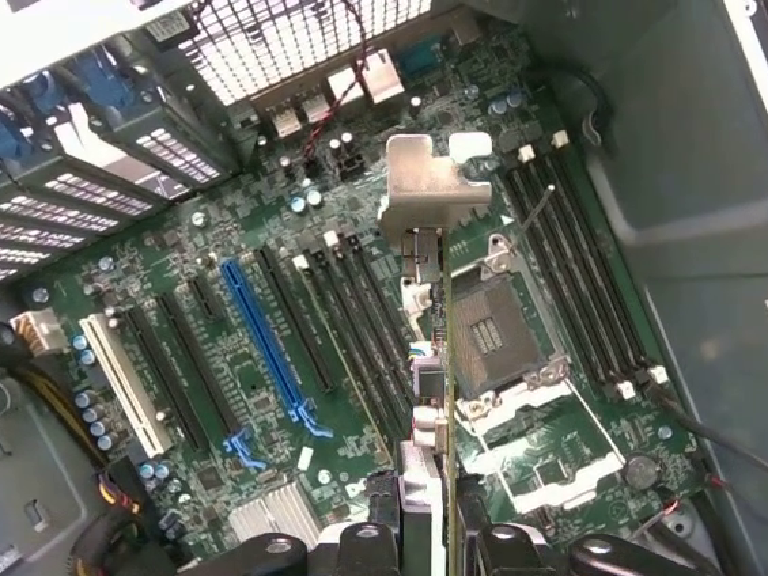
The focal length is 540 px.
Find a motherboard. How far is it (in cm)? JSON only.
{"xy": [245, 326], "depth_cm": 30.7}
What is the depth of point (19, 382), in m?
0.28
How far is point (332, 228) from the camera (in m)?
0.30
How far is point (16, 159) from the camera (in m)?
0.19
